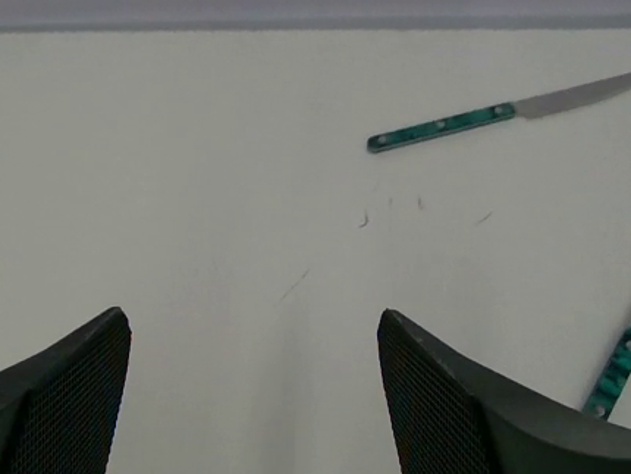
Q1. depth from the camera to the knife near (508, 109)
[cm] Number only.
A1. 45.5

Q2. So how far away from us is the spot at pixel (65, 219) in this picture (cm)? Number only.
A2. 42.5

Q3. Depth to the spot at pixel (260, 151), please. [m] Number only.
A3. 0.451

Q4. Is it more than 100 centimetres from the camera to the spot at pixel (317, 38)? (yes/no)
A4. no

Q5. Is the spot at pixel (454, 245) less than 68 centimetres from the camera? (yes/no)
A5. yes

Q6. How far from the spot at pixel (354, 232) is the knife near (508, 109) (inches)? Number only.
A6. 6.2

